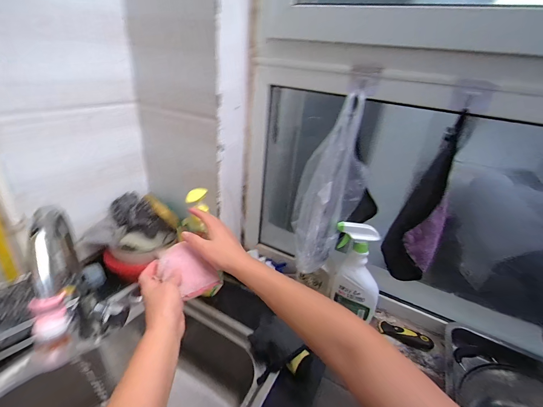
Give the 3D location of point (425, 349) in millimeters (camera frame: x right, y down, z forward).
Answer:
(328, 312, 587)

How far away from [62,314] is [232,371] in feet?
1.527

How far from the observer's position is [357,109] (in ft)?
1.669

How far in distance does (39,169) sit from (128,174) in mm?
181

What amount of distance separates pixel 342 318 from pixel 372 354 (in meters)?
0.051

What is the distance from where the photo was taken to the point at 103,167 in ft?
2.107

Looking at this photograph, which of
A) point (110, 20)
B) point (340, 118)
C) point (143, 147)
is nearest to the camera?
point (340, 118)

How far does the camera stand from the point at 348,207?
0.576 m

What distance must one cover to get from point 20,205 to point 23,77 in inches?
9.25

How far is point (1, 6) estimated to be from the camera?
0.450 m

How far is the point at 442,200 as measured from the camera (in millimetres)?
500

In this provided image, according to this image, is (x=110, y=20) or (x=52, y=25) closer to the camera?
(x=52, y=25)

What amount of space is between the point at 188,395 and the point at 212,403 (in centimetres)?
5.7

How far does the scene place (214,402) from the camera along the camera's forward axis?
0.612 metres

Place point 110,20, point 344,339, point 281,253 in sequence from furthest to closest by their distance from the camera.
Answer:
point 281,253
point 110,20
point 344,339

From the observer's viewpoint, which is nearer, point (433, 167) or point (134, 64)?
point (433, 167)

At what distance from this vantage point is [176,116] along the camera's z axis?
0.629 m

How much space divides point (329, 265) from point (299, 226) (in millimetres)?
125

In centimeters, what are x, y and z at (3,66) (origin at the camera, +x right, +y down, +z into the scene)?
(-45.9, -23.5, 47.0)

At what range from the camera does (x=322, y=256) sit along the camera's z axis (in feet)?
1.883

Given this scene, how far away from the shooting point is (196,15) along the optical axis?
50.7cm

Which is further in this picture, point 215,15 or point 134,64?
point 134,64

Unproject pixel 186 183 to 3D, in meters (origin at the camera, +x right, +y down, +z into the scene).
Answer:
(-0.210, -0.049, 0.683)
